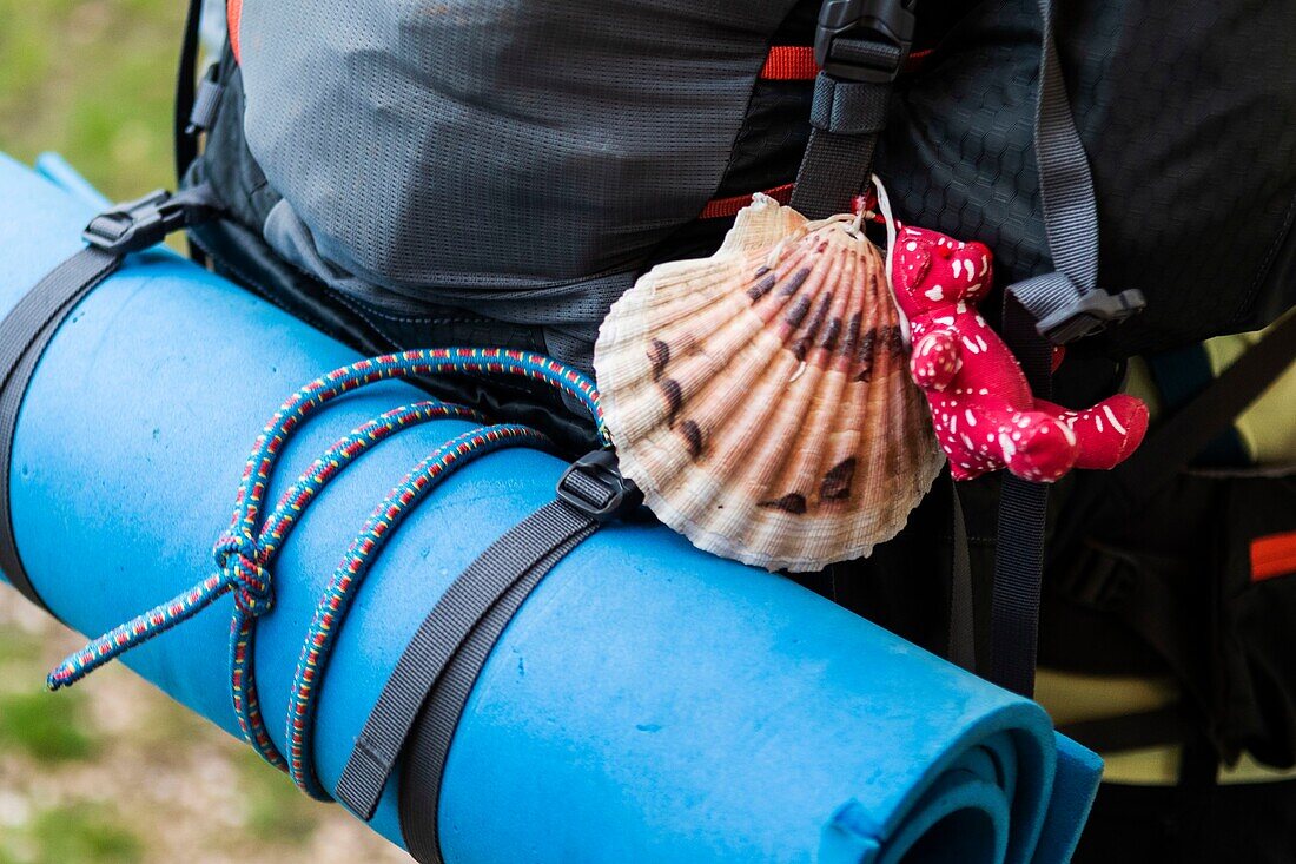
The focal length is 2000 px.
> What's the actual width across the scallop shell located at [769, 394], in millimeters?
About 111 millimeters, judging by the image.
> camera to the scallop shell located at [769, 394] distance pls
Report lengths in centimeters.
Estimated at 66.9 centimeters.
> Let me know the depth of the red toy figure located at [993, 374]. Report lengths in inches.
Approximately 25.2 inches.
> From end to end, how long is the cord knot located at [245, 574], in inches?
I'd put the cord knot located at [245, 574] at 1.2 inches.
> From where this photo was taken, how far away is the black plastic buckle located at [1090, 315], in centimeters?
It's roughly 61.9 centimeters from the lens.
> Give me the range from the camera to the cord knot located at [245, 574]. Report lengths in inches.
The cord knot located at [245, 574] sits about 27.1 inches away.
